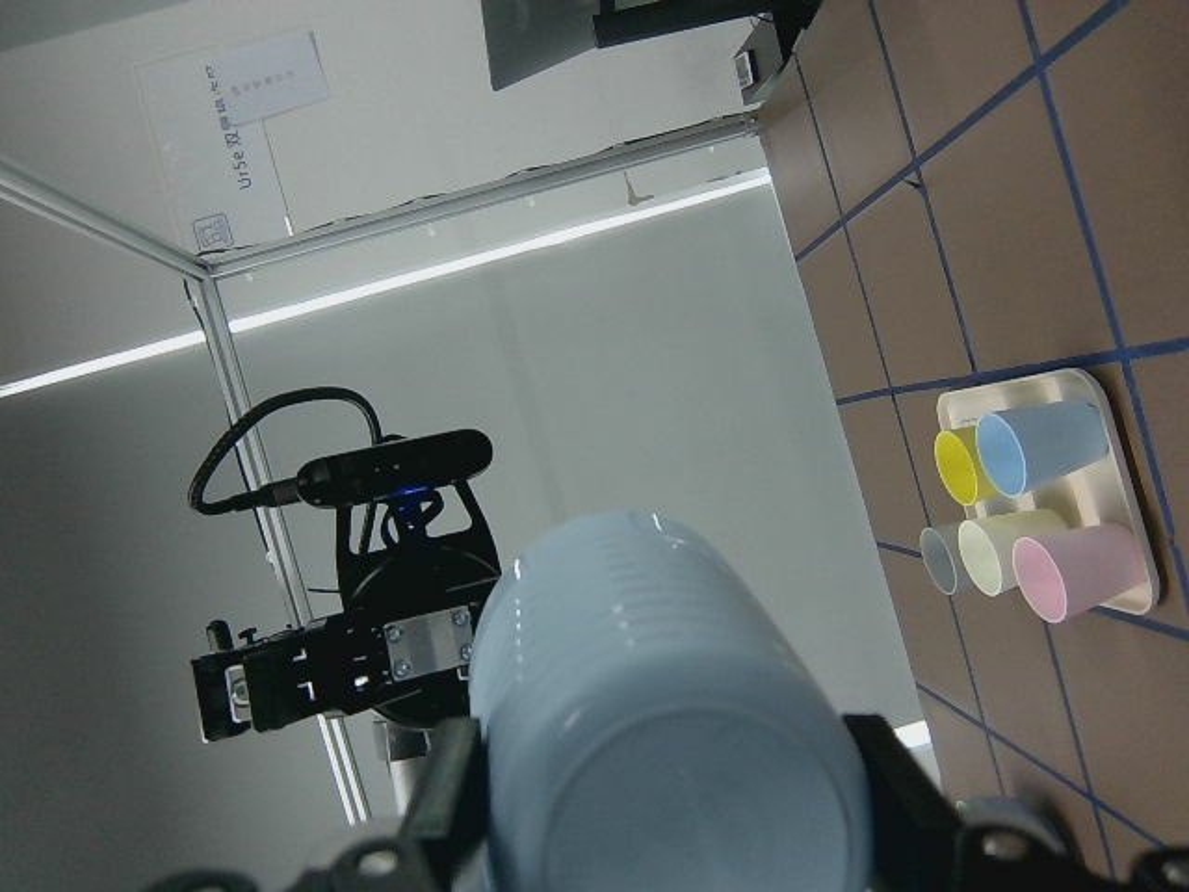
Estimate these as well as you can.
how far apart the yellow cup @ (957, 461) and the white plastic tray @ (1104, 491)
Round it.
13 centimeters
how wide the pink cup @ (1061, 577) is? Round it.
7 centimeters
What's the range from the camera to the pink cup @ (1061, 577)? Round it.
71 centimeters
